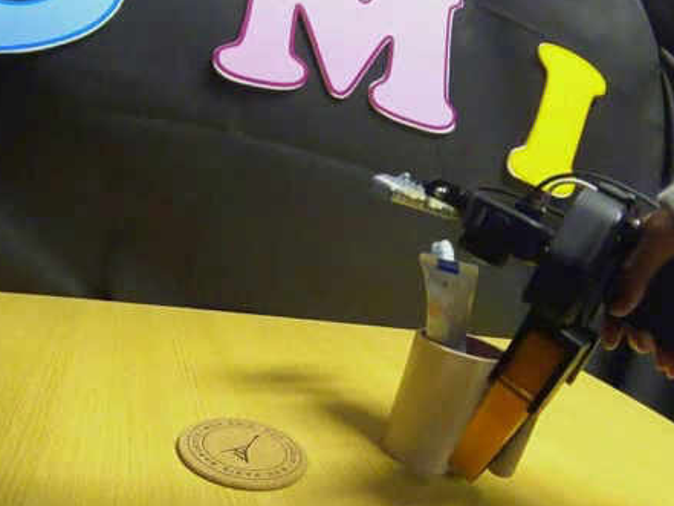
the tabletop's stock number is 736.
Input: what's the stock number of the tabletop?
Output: it's 736
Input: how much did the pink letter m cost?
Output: i can't tell its price from a photo.
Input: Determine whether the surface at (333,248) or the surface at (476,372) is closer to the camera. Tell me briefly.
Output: The surface at (476,372) is closer to the camera.
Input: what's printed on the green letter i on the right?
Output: the letter i on the right is actually yellow, not green, and it looks plain.
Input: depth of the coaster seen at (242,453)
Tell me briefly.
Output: That's 30 centimetres.
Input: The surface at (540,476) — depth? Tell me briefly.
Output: Roughly 36 centimetres from the viewpoint.
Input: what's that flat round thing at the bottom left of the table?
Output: it's a round brown coaster with a dark design in the middle.
